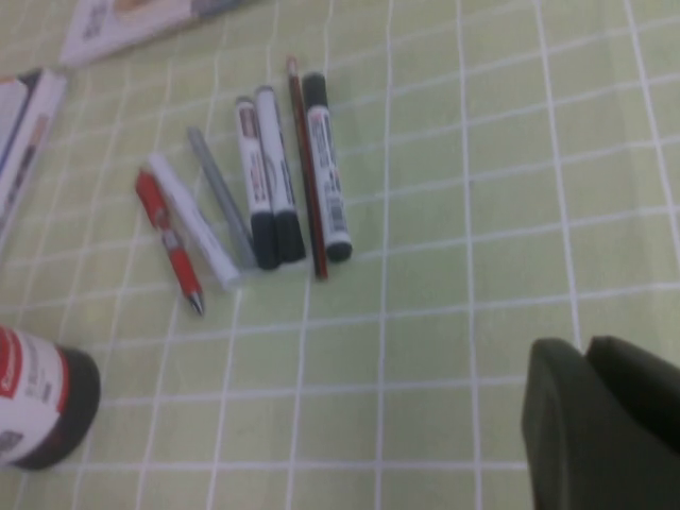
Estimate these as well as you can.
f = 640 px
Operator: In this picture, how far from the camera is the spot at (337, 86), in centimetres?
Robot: 44 cm
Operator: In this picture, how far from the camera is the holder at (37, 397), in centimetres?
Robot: 37 cm
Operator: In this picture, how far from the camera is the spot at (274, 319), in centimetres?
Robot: 38 cm
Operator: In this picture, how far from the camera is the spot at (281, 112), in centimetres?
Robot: 45 cm
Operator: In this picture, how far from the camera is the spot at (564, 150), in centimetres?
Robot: 34 cm
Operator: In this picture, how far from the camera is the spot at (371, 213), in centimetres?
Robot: 38 cm
